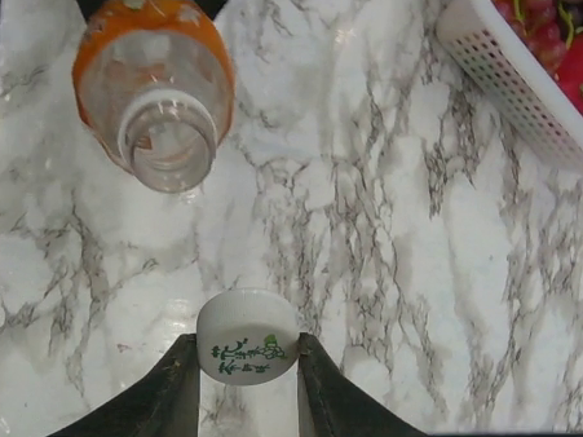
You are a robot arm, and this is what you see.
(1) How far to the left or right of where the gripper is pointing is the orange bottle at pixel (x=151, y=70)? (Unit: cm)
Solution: I'd say 3.1 centimetres to the left.
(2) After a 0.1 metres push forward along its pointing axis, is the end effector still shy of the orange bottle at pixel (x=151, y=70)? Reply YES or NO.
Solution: NO
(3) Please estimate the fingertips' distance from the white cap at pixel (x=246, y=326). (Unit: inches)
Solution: 0.6 inches.
